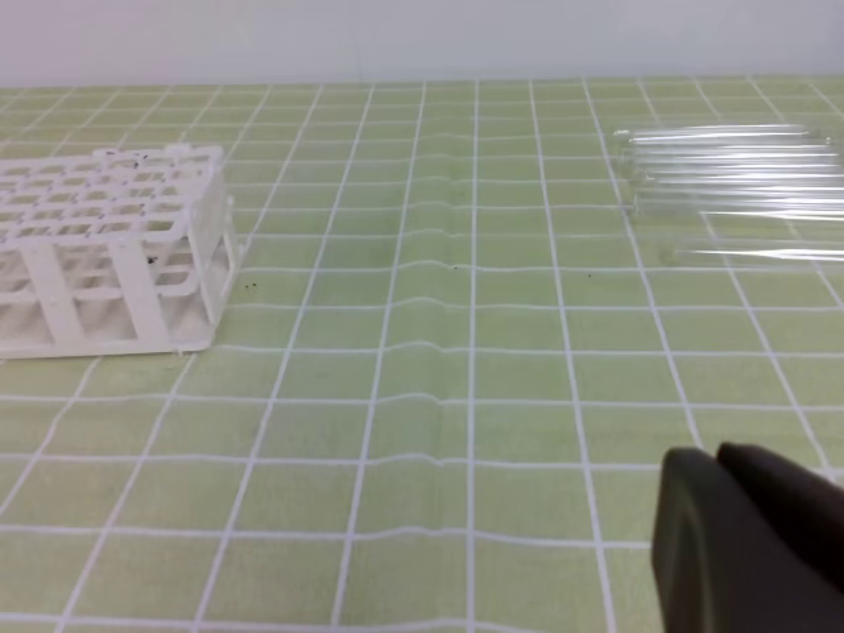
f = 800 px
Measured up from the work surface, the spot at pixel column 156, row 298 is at 34 mm.
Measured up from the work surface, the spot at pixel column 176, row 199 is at 66 mm.
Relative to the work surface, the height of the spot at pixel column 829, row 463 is 0 mm.
